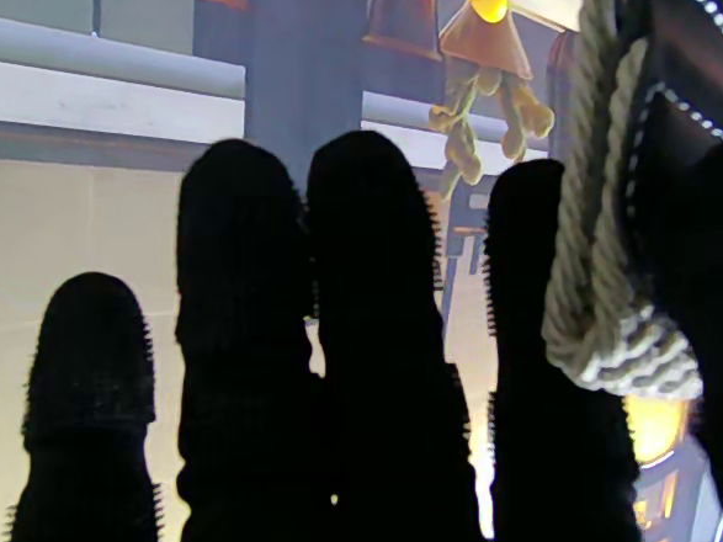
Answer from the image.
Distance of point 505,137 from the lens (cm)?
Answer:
I'd estimate 55.1 cm.
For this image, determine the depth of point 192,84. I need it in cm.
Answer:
Roughly 36.5 cm from the viewpoint.
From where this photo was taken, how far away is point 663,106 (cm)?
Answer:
9.7 cm, roughly.
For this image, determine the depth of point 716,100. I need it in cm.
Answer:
Depth: 10.4 cm.
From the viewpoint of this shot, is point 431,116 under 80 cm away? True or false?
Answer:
True.
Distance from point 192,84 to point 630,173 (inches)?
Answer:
~12.2 in
